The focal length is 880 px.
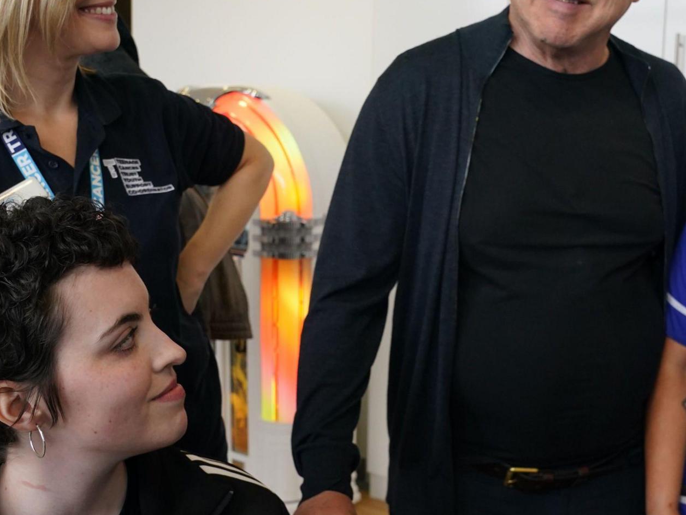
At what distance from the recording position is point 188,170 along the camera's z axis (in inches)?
73.7

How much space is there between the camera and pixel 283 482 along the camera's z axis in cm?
385

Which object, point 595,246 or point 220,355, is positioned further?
point 220,355

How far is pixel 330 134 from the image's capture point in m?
3.77

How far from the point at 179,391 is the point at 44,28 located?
2.05 feet

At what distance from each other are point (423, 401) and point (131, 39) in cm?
147

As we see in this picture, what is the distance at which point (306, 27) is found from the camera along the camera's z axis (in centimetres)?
414

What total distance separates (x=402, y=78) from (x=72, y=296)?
709mm

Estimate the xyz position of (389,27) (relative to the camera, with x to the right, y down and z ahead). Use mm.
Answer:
(201, -1001, 3772)

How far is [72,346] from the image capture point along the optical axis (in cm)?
118

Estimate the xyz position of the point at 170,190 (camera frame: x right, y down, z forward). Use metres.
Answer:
(-0.31, -0.12, 1.63)

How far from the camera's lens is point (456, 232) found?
60.2 inches

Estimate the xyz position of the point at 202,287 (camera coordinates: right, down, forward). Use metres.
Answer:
(-0.29, 0.06, 1.87)

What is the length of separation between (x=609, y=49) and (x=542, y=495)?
87 centimetres

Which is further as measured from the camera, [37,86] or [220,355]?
[220,355]

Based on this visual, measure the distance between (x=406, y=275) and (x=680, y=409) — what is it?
0.59m

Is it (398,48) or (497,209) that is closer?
(497,209)

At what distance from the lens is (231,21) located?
4.45m

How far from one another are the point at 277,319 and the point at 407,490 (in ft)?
7.01

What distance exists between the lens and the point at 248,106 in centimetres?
366

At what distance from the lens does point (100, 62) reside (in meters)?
2.31
